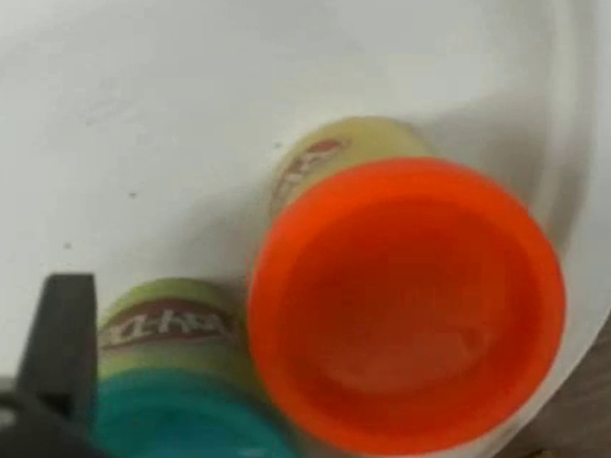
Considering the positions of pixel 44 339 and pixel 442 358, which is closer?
pixel 44 339

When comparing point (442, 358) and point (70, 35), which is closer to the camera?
point (442, 358)

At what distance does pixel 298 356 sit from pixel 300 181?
0.114 feet

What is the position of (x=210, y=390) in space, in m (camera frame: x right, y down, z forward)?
(-0.016, 0.027, 0.178)

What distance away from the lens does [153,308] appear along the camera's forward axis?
0.700 feet

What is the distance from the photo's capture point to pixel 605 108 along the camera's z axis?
20.4 centimetres

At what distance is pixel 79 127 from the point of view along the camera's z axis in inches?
8.37

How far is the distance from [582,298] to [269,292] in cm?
7.8

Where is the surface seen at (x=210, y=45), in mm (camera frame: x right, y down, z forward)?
(-19, -36, 208)

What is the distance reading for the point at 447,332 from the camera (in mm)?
178

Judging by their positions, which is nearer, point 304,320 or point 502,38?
point 304,320

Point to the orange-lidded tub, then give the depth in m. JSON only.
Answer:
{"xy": [406, 308], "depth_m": 0.176}

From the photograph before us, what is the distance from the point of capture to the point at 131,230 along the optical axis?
223 mm

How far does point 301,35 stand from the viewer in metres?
0.209

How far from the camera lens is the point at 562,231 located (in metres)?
0.217

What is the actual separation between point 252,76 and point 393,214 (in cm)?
5.6

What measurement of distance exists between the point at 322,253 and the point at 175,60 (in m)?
0.060

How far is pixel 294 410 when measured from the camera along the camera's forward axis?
178 millimetres
